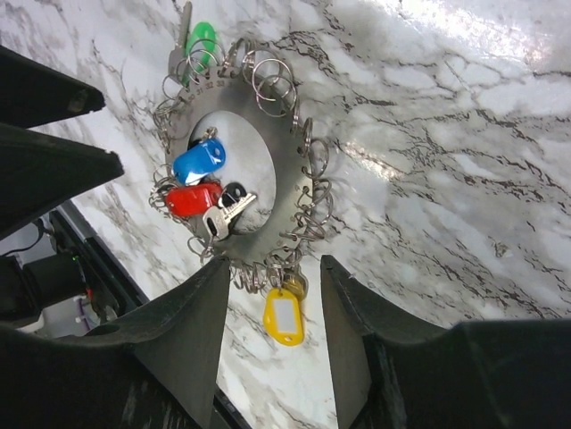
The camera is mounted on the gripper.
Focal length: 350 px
Operator: From the camera's view, to sweep the silver key at (217, 219) away from the gripper, do you sweep to the left?
Robot: Yes.
Operator: Which edge of the blue tag at (205, 158), left or right as the camera sees it, should a person grab to hold it at the end farthest from the gripper?
Robot: Left.
